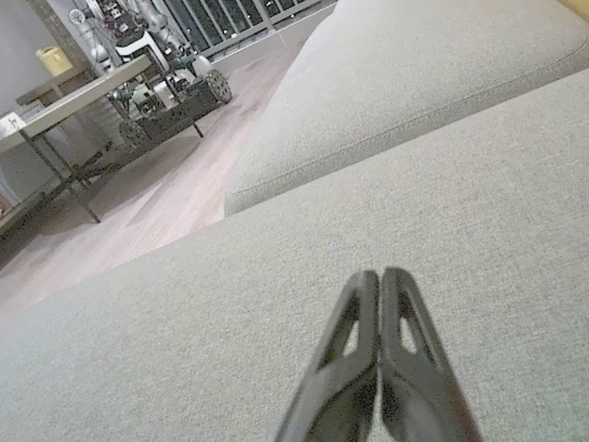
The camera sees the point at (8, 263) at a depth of 2.62 metres.
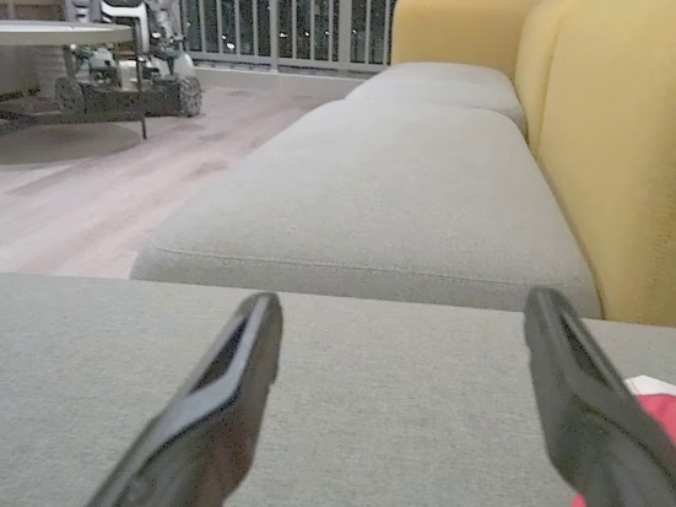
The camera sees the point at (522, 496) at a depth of 0.30 metres.
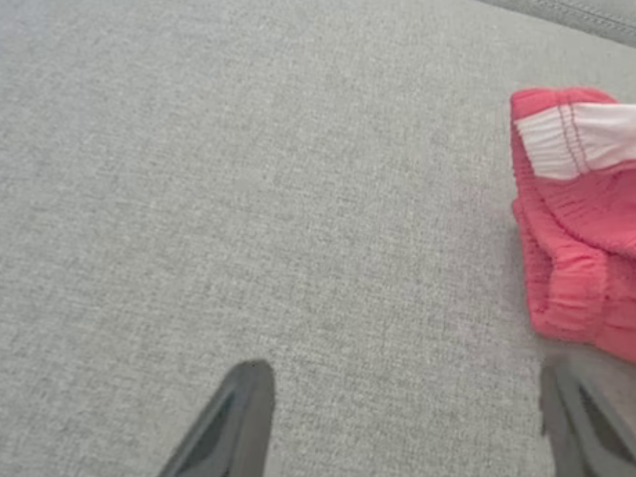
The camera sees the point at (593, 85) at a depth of 0.35 metres.
